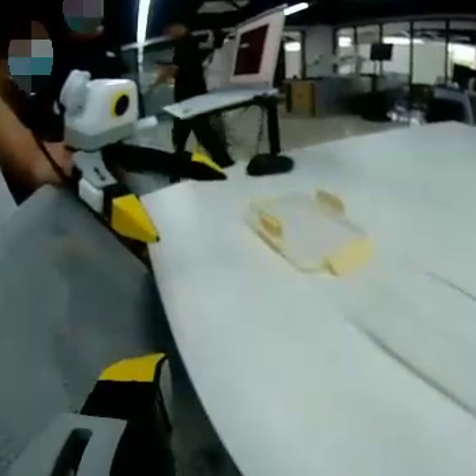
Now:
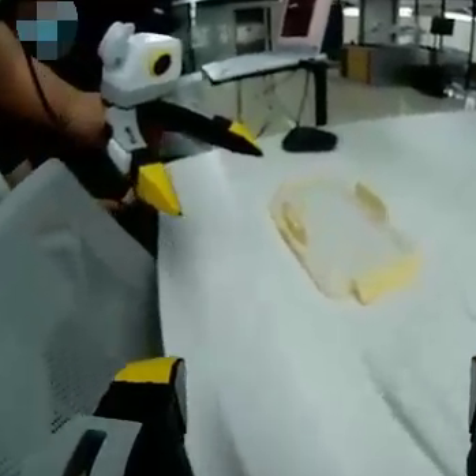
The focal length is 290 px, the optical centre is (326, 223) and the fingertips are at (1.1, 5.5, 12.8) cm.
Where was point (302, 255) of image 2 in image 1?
[277, 246]
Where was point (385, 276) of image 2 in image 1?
[352, 254]
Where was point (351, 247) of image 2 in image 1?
[319, 237]
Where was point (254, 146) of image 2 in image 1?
[221, 173]
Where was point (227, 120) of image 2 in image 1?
[188, 153]
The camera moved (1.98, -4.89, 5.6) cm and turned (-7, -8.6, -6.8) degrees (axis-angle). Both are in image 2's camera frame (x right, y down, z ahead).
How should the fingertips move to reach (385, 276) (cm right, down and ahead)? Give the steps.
Same point in image 1: (352, 254)
Lens distortion: small
Without the rotation = (352, 254) rotated by (7, 8.6, 6.8) degrees = (395, 224)
Parallax in y = 224 - 276 = -52 px
Pixels from centre = 224 - 223 = 1 px
Depth = (focal length × move down - pixels from centre × move ahead) / parallax = (290 × (-4.89) - 1 × 5.6) / (-52) = (-1418.1 - 5.6) / (-52) = -1423.7 / (-52) = 27.4 cm
Right of the camera ≈ 5.8 cm
Down from the camera ≈ 5.2 cm
From the fingertips = (right, down, depth) - fingertips = (5.8, 5.2, 27.4) - (1.1, 5.5, 12.8) = (4.7, -0.3, 14.6) cm
Between the fingers? no
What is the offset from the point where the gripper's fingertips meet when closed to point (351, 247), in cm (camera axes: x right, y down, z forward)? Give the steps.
Same point in image 1: (319, 237)
Lens distortion: small
Without the rotation = (319, 237) rotated by (7, 8.6, 6.8) degrees = (363, 203)
Parallax in y = 203 - 247 = -44 px
Pixels from centre = 203 - 223 = -20 px
Depth = (focal length × move down - pixels from centre × move ahead) / parallax = (290 × (-4.89) - (-20) × 5.6) / (-44) = (-1418.1 - (-112)) / (-44) = -1306.1 / (-44) = 29.7 cm
Right of the camera = (x - centre x) × depth / focal length = (351 - 326) × 29.7 / 290 = 2.6 cm
Down from the camera = (y - centre y) × depth / focal length = (247 - 223) × 29.7 / 290 = 2.5 cm
From the fingertips = (right, down, depth) - fingertips = (2.6, 2.5, 29.7) - (1.1, 5.5, 12.8) = (1.5, -3.0, 16.9) cm
Between the fingers? no
